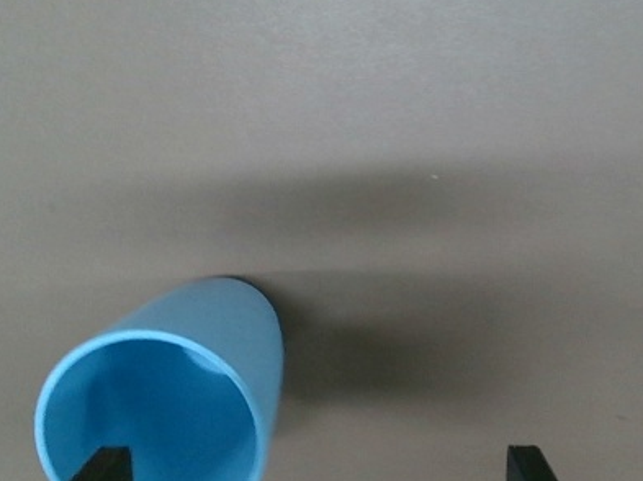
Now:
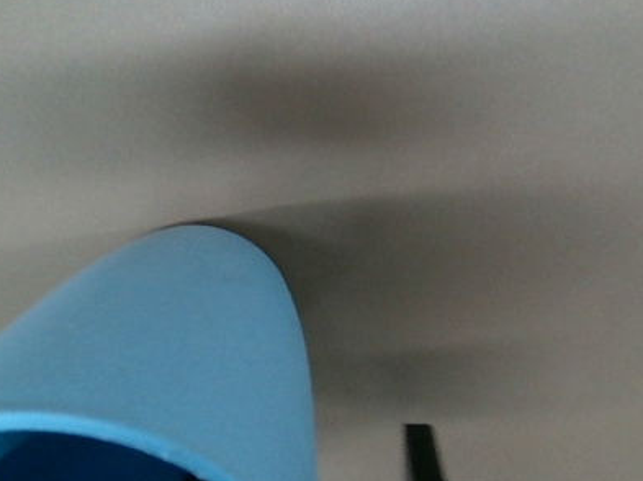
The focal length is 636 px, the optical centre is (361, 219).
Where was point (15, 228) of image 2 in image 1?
[127, 270]
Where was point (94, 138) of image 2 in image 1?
[180, 224]
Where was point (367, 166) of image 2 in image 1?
[330, 254]
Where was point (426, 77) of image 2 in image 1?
[366, 208]
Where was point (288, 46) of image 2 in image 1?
[291, 185]
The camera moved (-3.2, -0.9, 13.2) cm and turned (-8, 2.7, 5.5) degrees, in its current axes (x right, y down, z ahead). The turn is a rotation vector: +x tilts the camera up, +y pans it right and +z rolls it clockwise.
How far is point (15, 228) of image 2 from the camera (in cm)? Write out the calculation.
Match in image 1: (127, 270)
Lens distortion: small
Without the rotation = (127, 270) rotated by (8, -2.7, -5.5) degrees = (95, 205)
Shift in x = 95 - 15 = 80 px
Pixels from centre = 95 - 361 = -266 px
Depth = (focal length * move right - pixels from centre * move ahead) / shift = (636 * (-3.2) - (-266) * 13.2) / 80 = (-2035.2 - (-3511.2)) / 80 = 1476 / 80 = 18.4 cm
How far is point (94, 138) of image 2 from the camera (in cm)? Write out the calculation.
Match in image 1: (180, 224)
Lens distortion: small
Without the rotation = (180, 224) rotated by (8, -2.7, -5.5) degrees = (143, 154)
Shift in x = 143 - 94 = 49 px
Pixels from centre = 143 - 361 = -218 px
Depth = (focal length * move right - pixels from centre * move ahead) / shift = (636 * (-3.2) - (-218) * 13.2) / 49 = (-2035.2 - (-2877.6)) / 49 = 842.4 / 49 = 17.2 cm
